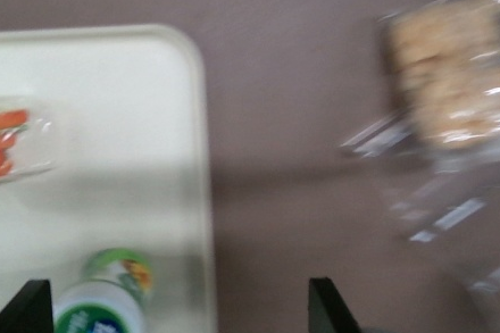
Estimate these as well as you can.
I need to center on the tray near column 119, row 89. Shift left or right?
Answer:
Left
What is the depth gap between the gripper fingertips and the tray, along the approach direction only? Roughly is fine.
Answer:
Around 167 mm
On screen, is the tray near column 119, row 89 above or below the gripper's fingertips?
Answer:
Above
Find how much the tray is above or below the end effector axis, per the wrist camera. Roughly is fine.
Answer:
63 mm up
